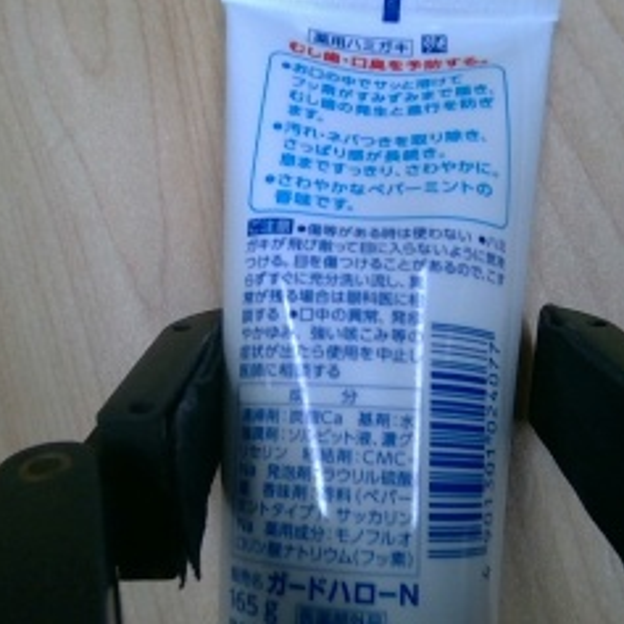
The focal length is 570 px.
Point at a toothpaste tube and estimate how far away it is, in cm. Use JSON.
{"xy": [388, 80], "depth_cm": 8.5}
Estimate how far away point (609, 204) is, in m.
0.108
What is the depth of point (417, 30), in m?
0.088
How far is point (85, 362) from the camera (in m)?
0.109
